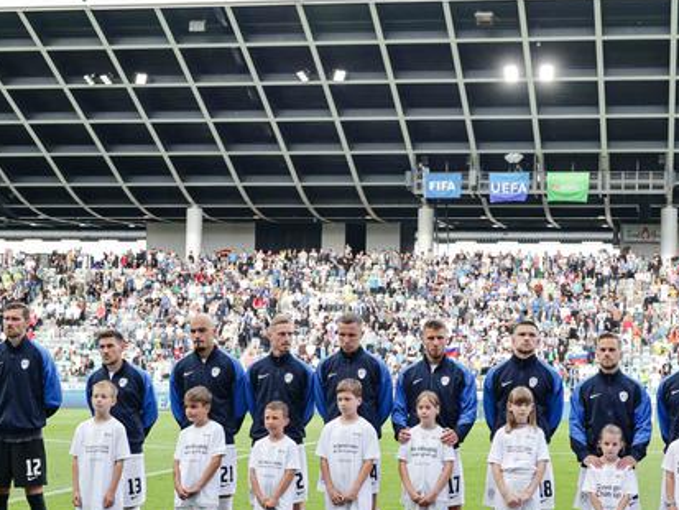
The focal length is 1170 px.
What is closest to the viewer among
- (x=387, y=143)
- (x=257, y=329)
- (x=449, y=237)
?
(x=257, y=329)

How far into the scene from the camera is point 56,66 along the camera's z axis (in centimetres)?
4604

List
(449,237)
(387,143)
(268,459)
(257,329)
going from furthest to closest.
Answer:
(449,237), (387,143), (257,329), (268,459)

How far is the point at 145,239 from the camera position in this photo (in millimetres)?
59508

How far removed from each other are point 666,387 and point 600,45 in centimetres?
3499

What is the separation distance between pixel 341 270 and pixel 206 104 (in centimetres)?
854

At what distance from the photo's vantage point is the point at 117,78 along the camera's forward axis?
46.4 metres

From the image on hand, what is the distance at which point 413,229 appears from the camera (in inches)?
2178

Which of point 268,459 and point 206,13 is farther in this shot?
point 206,13

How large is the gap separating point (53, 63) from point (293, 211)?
43.9 feet

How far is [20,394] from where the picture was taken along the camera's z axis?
8956mm

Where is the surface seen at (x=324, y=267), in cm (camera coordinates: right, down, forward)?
(-57, 50, 4643)

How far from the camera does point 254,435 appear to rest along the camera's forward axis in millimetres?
9095

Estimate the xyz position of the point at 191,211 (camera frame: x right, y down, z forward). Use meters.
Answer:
(-6.58, -1.92, 52.74)

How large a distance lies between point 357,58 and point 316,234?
13.1 meters

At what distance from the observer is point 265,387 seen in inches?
358

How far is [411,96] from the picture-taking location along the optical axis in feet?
151

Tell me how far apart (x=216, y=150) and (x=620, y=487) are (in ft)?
137

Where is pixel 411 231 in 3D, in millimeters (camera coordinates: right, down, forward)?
(3435, -1116, 55302)

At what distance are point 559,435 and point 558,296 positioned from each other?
16906 millimetres

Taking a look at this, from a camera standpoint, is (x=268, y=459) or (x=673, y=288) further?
(x=673, y=288)

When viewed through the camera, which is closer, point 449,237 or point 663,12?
point 663,12

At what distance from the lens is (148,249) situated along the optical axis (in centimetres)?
5632
